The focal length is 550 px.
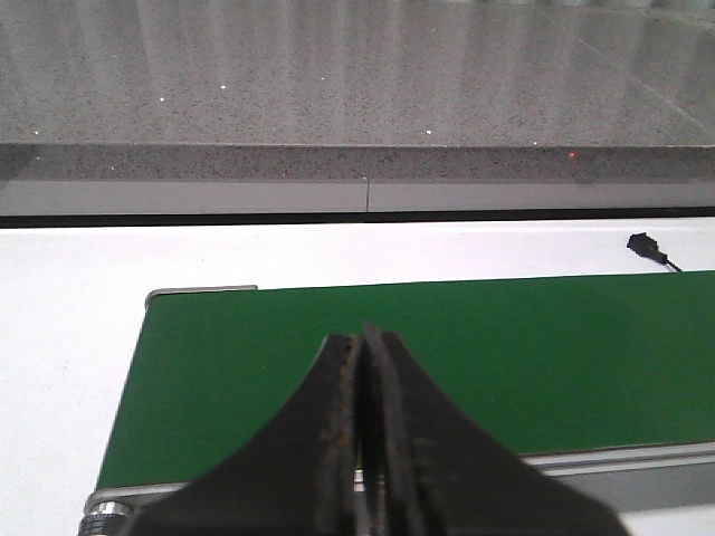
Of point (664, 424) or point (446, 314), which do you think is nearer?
point (664, 424)

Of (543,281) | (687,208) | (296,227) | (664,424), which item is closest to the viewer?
(664,424)

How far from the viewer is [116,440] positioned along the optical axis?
30.2cm

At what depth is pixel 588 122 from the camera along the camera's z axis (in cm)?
62.0

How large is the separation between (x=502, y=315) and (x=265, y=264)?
24.8 centimetres

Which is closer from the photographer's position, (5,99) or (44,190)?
(44,190)

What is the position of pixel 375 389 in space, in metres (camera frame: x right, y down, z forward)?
(0.003, 0.028, 0.106)

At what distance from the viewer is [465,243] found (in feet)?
1.92

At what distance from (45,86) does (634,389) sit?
2.196 feet

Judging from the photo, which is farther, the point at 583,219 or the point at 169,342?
the point at 583,219

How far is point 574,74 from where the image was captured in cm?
75.9

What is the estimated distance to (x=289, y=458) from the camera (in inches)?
2.73

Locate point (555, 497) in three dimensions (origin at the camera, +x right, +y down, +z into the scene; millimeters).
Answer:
(22, 28, 61)

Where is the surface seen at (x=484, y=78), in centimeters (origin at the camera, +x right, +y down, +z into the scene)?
(16.7, -21.9, 73.1)

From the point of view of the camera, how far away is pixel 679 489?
1.126ft

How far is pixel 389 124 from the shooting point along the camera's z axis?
59.7 cm

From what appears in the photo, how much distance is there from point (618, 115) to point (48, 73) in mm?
685

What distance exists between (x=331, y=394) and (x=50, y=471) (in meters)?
0.35

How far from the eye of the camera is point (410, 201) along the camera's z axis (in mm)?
609

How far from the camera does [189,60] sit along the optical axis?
735 millimetres

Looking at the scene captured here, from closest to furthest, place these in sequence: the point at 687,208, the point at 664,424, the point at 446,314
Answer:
1. the point at 664,424
2. the point at 446,314
3. the point at 687,208

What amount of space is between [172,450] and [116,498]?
0.03m

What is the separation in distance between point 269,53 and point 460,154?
1.189 feet
